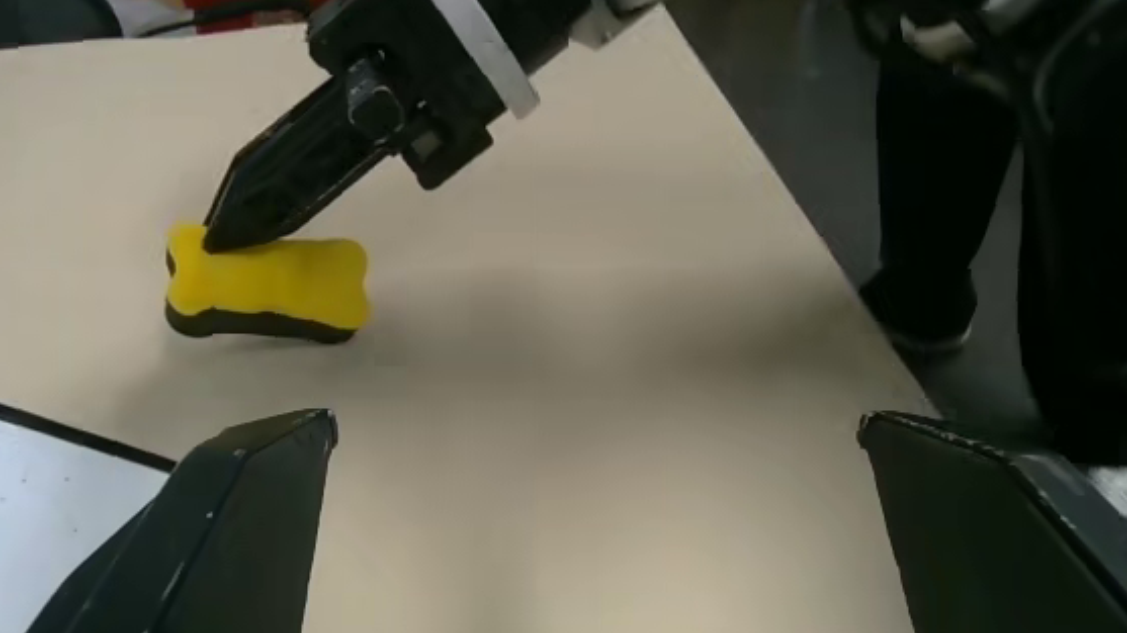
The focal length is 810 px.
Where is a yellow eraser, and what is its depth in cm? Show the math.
Position in the image: (300, 290)
Opposite edges: (170, 279), (362, 288)
Size in the image = √((362 - 170)² + (288 - 279)²) = 192 px
True size ≈ 6.3 cm
Distance from the camera = focal length · true size / size in the image = 810 · 6.3 / 192 = 26.6 cm
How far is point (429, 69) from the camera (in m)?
0.228
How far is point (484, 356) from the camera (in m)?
0.282
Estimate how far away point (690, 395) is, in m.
0.263
